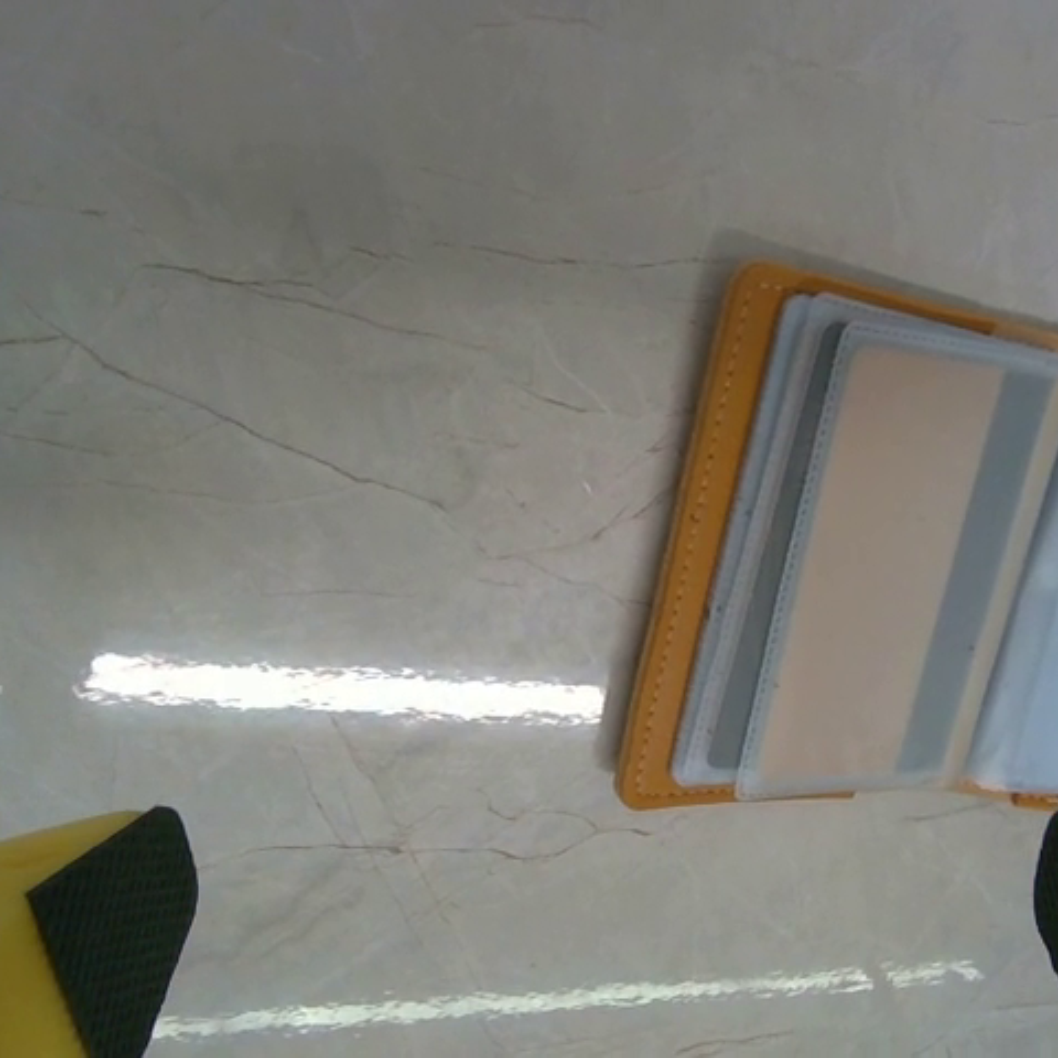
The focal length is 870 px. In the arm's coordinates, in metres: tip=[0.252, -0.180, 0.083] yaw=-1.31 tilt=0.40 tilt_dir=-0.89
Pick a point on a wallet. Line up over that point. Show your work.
Wallet: at (988, 556)
Going straight down, the gripper lands at: (473, 628)
Offset right in the picture ~ 0.102 m
Offset up in the picture ~ 0.005 m
Picture right, in the arm's axes = (cos(yaw), sin(yaw)) = (cos(-1.31), sin(-1.31)) = (0.258, -0.966)
Picture up, in the arm's axes = (-sin(yaw), cos(yaw)) = (0.966, 0.258)
Move = offset right * picture right + offset up * picture up = 0.102 * (0.258, -0.966) + 0.005 * (0.966, 0.258) = (0.031, -0.097) m
New position = tip + move = (0.252, -0.180) + (0.031, -0.097) = (0.283, -0.277) m
Length of the move = sqrt(0.031**2 + (-0.097)**2) = 0.102 m
Lined up to begin with (within 0.02 m)? 0.102 >= 0.02, so no
